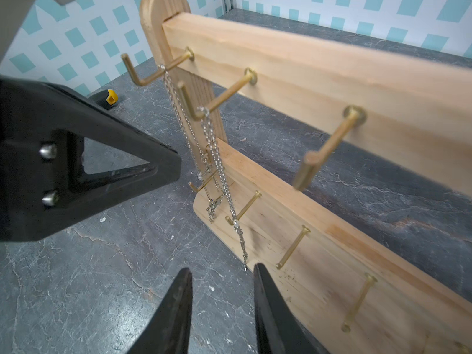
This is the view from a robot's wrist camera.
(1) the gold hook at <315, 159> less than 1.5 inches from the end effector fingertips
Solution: no
